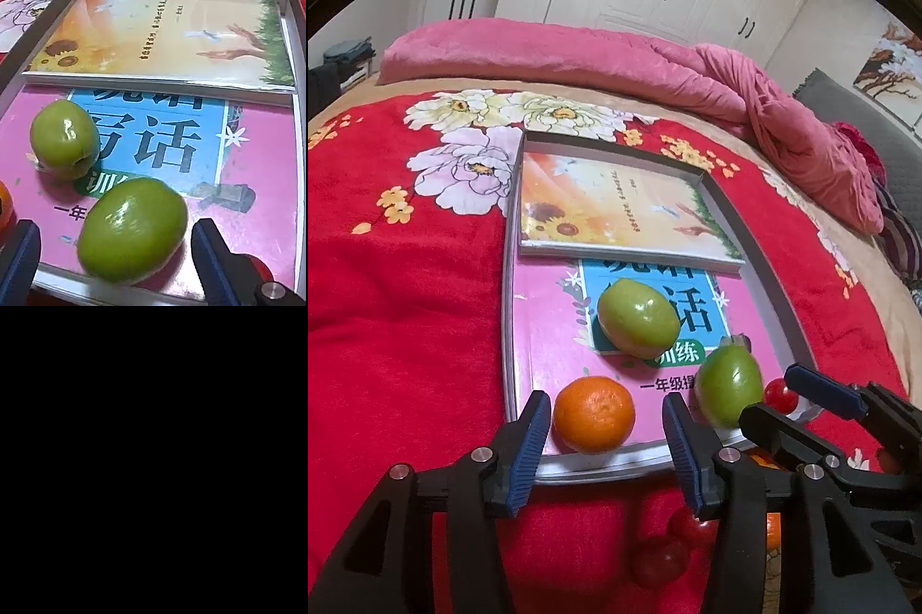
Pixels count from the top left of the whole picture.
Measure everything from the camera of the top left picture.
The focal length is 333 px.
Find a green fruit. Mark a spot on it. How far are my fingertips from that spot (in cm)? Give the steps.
Where the fingertips would meet: pixel (121, 231), depth: about 12.9 cm
Green fruit: pixel (133, 230), depth: about 13.5 cm
Forward = object depth - fingertip depth = 13.5 - 12.9 = 0.6 cm
Right of the fingertips: about 0.5 cm
Down from the fingertips: about 0.1 cm
Distance = sqrt(forward^2 + right^2 + down^2) = sqrt(0.6^2 + 0.5^2 + 0.1^2) = 0.8 cm
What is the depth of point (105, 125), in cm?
22.3
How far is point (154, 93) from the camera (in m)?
0.233
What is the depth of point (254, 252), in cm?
15.3
